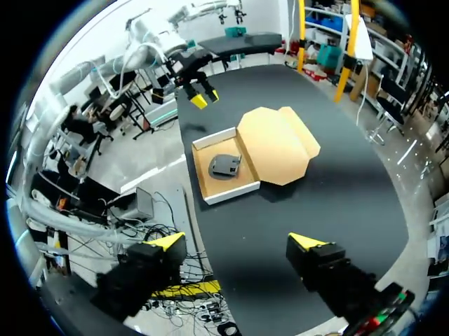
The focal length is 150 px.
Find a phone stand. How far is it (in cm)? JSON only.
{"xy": [226, 165], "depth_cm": 40.8}
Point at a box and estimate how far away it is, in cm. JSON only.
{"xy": [278, 143], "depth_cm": 37.7}
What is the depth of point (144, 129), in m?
1.70
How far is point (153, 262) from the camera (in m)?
0.06
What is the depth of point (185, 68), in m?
0.28
